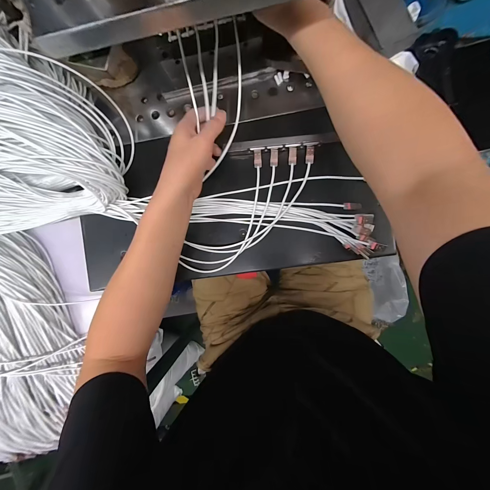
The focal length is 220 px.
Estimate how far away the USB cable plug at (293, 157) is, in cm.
35.5
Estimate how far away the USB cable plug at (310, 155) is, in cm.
35.1
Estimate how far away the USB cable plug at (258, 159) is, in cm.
36.1
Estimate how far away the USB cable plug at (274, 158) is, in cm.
35.8
